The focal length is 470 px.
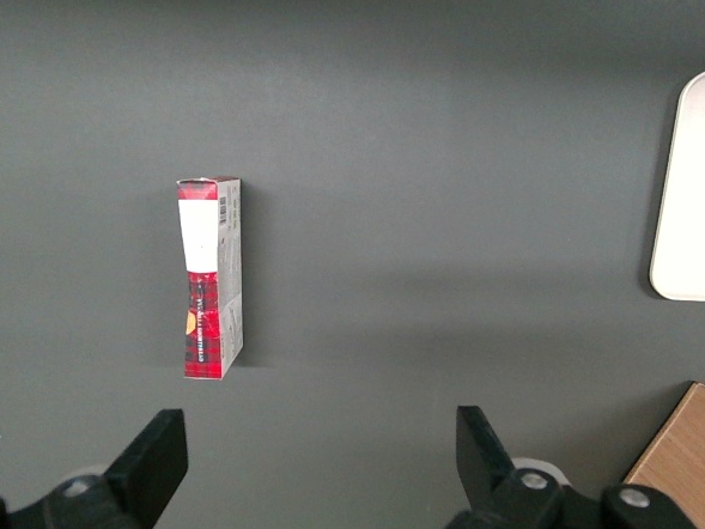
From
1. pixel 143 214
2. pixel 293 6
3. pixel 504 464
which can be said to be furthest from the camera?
pixel 143 214

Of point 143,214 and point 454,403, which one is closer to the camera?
point 143,214

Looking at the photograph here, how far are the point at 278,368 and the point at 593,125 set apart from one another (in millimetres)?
460

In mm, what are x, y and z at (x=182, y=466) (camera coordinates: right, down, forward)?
(-51, 61, 140)

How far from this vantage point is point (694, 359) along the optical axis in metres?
0.572

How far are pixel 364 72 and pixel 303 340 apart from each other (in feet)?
1.032

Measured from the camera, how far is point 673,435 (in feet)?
1.844

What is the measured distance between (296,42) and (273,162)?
129mm

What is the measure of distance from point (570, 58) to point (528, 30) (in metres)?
0.055

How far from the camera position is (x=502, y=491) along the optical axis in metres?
0.094

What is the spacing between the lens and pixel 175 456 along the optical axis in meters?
0.133

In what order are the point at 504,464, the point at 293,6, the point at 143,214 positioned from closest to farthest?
the point at 504,464 → the point at 293,6 → the point at 143,214

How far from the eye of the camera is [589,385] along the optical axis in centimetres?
57.6

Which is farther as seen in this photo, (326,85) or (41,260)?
(41,260)

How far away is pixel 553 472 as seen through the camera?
58.7 cm

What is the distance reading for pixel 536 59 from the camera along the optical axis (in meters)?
0.501

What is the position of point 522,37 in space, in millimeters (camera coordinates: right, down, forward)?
(183, -244, 496)

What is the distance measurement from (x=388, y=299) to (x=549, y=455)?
310 mm

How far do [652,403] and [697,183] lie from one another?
0.274 m

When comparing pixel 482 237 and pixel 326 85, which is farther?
pixel 482 237

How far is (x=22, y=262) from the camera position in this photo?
1.765 ft

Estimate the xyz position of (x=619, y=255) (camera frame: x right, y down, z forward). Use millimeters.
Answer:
(315, -11, 546)

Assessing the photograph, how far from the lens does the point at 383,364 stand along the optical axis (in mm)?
568
